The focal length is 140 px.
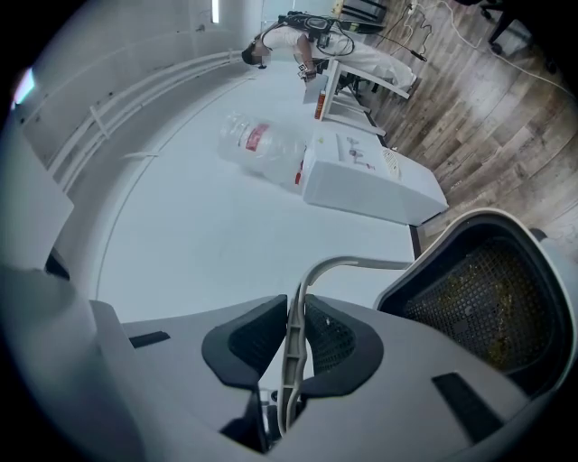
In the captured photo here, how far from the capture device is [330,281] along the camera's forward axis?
0.58 m

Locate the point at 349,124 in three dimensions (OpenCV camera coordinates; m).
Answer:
(0.575, -1.122, 1.169)

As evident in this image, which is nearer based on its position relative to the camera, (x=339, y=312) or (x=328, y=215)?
(x=339, y=312)

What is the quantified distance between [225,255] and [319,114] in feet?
4.78

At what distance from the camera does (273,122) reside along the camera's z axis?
1.761 feet

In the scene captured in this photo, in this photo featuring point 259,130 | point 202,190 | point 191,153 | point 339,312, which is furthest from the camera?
point 191,153

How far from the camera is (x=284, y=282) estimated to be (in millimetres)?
555

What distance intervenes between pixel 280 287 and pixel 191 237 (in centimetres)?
48.0

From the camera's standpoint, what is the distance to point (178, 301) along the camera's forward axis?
1.472ft

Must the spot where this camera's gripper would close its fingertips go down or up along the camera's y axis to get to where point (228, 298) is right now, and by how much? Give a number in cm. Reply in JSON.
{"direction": "down", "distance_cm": 22.6}

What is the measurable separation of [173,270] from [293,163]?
0.74 m

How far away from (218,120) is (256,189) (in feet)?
3.21

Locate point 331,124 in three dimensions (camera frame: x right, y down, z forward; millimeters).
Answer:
(369, -1042, 1128)

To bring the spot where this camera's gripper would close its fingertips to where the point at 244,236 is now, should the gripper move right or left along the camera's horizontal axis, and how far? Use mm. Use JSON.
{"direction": "left", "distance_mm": 224}

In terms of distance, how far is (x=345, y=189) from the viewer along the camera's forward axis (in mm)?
576

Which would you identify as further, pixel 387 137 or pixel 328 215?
pixel 387 137

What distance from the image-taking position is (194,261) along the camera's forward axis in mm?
530

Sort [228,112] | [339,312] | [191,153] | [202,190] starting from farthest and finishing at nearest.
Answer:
1. [228,112]
2. [191,153]
3. [202,190]
4. [339,312]

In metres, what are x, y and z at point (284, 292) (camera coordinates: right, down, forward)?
(-0.043, 0.260, 0.538)

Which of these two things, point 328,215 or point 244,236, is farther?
point 328,215

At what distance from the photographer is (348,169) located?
0.47m

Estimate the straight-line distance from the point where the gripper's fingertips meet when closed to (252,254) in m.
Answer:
0.51

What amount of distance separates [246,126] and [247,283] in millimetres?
683

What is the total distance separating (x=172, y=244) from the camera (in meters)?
0.54

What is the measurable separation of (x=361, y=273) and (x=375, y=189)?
399 mm

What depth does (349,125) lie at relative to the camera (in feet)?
3.88

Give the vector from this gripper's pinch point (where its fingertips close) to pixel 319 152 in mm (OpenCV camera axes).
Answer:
(102, -351, 373)
